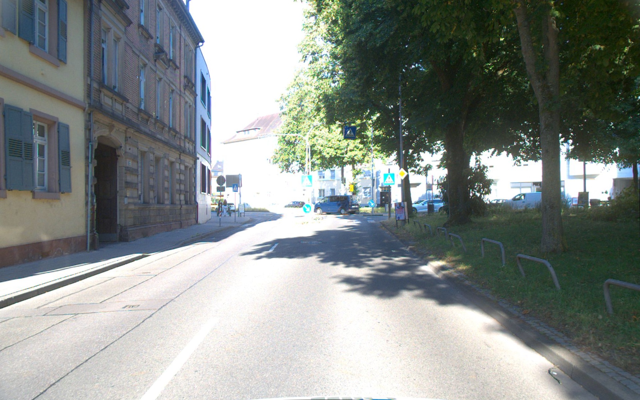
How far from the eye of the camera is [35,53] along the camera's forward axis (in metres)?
13.8

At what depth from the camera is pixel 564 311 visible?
21.8 feet

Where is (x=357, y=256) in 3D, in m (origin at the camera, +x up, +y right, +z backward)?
(-1.56, 0.89, -14.83)

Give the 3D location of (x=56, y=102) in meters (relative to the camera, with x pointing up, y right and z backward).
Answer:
(2.49, -7.43, -14.86)

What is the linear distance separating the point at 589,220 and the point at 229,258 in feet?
33.1

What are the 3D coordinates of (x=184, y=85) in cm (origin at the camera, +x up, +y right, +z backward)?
(613, -813, -3104)

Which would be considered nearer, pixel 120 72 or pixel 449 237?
pixel 449 237

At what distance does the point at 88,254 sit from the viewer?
15.4 metres

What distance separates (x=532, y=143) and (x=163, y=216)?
17.3 meters

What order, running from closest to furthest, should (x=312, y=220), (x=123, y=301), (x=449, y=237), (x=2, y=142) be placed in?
(x=123, y=301) → (x=2, y=142) → (x=449, y=237) → (x=312, y=220)

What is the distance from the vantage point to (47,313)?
7776mm

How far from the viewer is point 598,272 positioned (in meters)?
8.83

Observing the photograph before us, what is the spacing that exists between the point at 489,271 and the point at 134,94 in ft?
55.2

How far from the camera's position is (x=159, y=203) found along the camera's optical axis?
86.0 ft

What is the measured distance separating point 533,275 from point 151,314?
608 cm

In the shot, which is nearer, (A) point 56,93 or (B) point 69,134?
(A) point 56,93

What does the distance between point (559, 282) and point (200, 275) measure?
6.82m

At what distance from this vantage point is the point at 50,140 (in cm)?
1455

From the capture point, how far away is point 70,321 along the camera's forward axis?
7.07 m

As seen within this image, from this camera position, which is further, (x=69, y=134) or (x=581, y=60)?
(x=69, y=134)

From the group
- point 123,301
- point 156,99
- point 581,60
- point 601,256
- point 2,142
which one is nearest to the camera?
point 123,301

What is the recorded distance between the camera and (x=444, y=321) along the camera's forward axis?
6890mm

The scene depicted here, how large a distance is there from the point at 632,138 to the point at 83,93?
26885 millimetres
